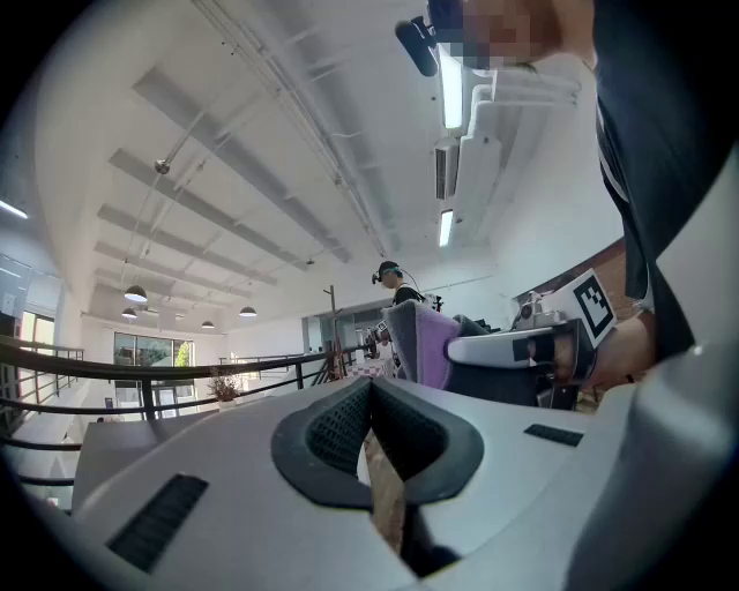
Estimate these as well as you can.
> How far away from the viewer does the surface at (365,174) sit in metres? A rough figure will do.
2.5 m
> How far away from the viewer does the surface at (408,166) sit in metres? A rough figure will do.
2.4 m
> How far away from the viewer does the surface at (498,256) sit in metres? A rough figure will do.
4.0 m
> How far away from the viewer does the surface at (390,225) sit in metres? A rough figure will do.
3.9 m
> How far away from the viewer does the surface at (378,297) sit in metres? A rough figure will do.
5.0 m
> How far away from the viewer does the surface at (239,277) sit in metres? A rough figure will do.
5.2 m
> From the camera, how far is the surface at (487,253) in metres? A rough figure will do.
4.3 m
